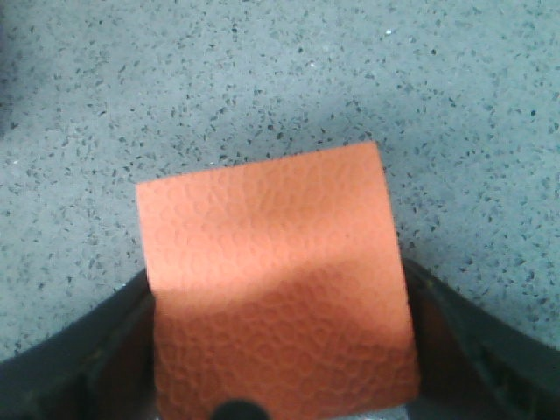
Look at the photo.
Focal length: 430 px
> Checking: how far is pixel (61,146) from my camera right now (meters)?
0.171 m
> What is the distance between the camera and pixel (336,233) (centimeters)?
9.8 cm
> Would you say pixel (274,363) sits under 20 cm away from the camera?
yes
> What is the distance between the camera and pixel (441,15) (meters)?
0.181 m
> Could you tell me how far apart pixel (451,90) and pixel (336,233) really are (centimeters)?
10.6 cm
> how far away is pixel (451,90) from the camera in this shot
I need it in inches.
6.8 in
